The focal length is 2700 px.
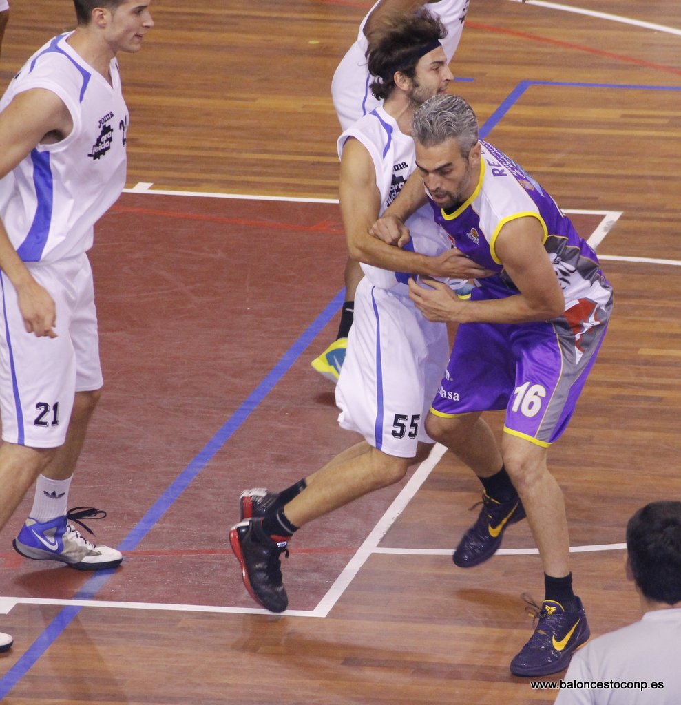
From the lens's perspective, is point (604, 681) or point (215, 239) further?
point (215, 239)

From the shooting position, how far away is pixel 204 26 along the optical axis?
28.1 metres

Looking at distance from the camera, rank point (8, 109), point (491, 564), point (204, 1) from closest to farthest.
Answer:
point (8, 109) → point (491, 564) → point (204, 1)

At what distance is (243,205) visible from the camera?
18609 mm

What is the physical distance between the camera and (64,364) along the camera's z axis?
9.50 meters

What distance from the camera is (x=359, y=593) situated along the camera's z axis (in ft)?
33.7

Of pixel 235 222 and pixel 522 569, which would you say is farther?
pixel 235 222

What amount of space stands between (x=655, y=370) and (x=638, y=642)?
8.08m

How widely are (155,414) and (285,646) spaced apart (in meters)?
3.73

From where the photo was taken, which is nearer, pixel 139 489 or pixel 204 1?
pixel 139 489

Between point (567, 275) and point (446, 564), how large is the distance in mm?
1643

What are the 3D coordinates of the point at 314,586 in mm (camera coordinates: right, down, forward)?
(-101, 902, 10391)

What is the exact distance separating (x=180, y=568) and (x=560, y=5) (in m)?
19.9

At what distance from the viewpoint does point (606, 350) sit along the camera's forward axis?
47.6 ft

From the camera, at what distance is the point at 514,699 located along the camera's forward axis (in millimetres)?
8984

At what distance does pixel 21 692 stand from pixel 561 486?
3.39 m

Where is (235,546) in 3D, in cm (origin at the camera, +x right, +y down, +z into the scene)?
(-40, 74, 1021)

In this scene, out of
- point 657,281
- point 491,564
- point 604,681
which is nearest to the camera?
point 604,681

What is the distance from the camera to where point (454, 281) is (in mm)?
10273

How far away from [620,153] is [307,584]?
34.4ft

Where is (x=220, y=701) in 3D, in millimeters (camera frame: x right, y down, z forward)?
(-401, 1169, 9039)

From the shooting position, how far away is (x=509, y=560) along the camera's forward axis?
35.2 ft

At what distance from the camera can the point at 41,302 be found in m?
9.01
